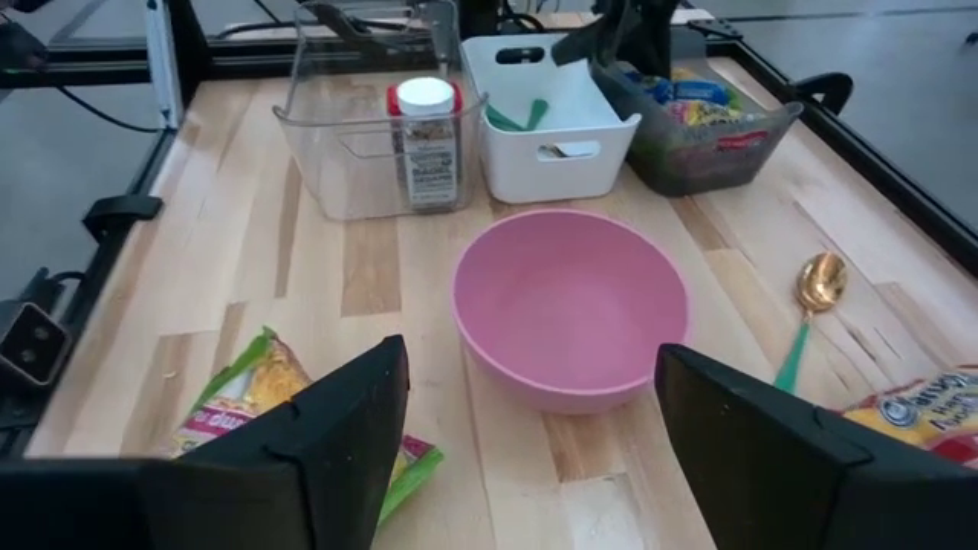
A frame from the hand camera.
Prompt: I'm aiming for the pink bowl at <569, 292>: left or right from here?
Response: right

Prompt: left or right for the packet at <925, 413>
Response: right

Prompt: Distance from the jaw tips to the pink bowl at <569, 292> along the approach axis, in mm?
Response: 248

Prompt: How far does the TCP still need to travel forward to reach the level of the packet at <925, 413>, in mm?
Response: 156

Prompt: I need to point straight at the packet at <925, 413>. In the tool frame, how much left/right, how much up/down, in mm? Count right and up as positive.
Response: 253, -126

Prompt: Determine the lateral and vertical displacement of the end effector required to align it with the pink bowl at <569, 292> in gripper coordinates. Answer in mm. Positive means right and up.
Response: 48, -85

